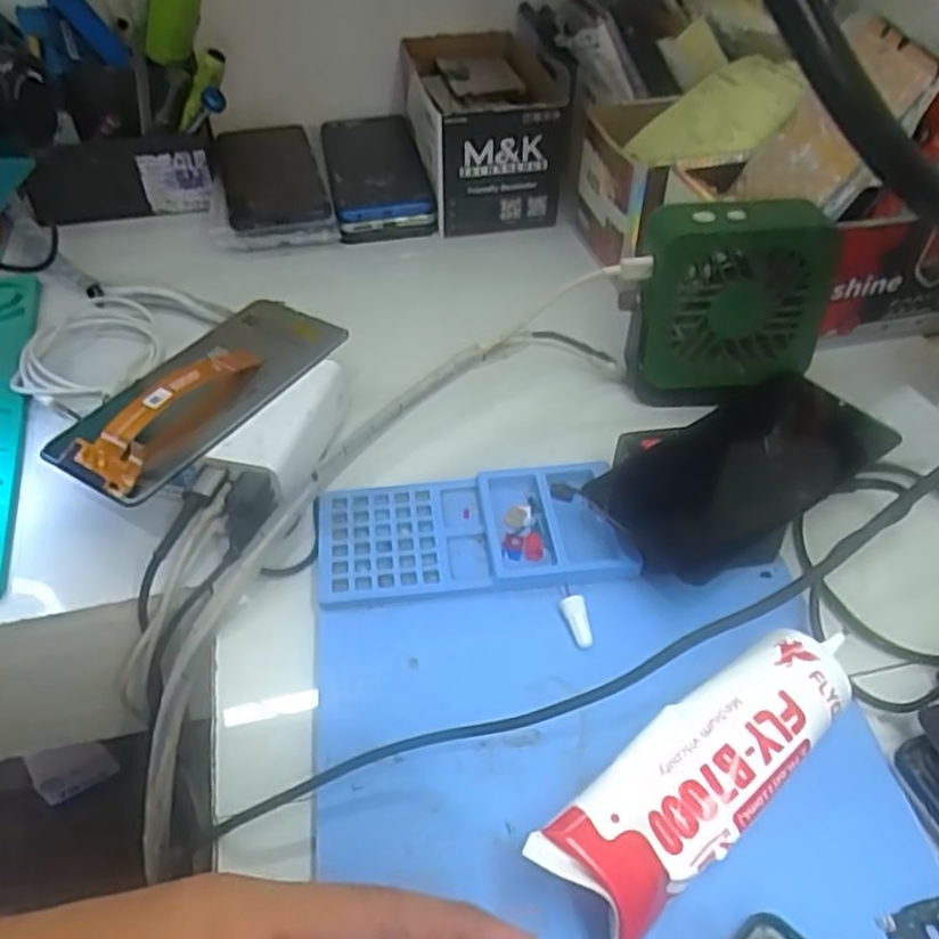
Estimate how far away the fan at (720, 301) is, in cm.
44.3
